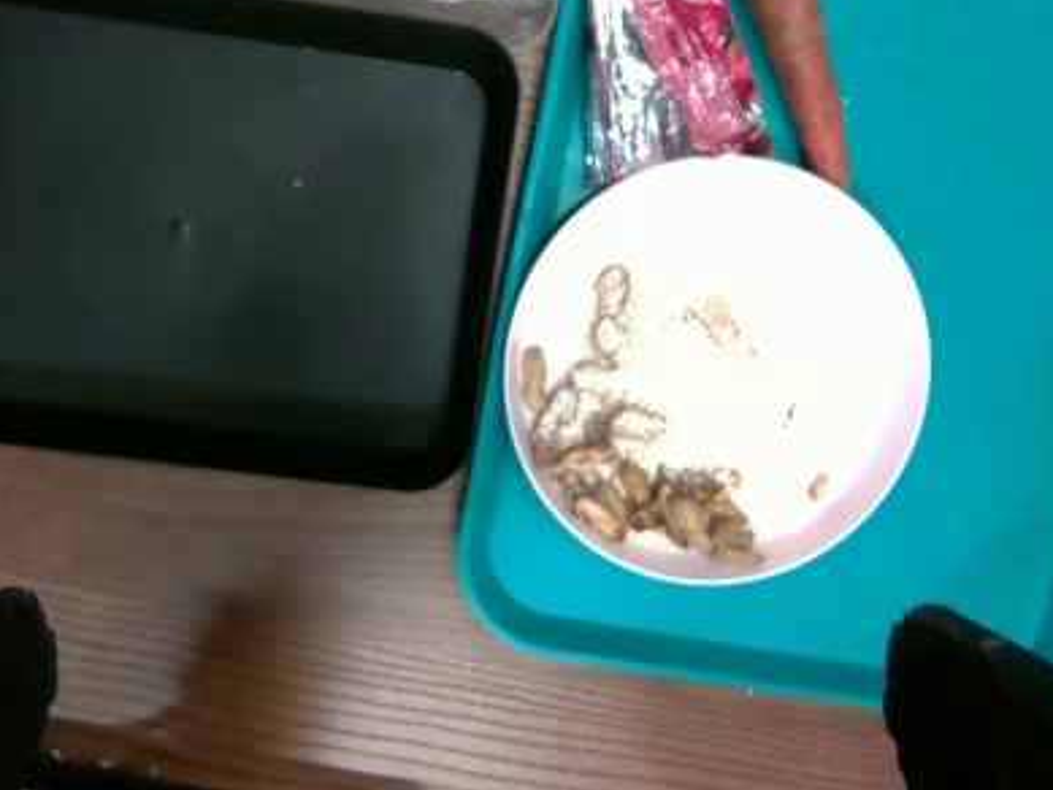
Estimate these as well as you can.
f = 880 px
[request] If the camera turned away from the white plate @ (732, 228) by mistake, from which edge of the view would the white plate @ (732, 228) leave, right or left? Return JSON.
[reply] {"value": "right"}
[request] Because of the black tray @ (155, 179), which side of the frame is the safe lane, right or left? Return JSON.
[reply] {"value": "right"}
